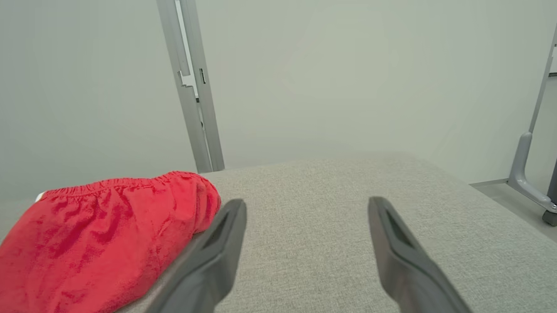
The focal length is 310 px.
The distance between the lens and the surface at (39, 260) is 261 millimeters.
The wheeled grey stand leg at (530, 190) lies at roughly 949 millimeters from the camera.
The distance separating the wheeled grey stand leg at (530, 190) and the garment at (82, 265) is roughly 1212 millimeters.
The camera sees the garment at (82, 265) at a depth of 272 millimeters.
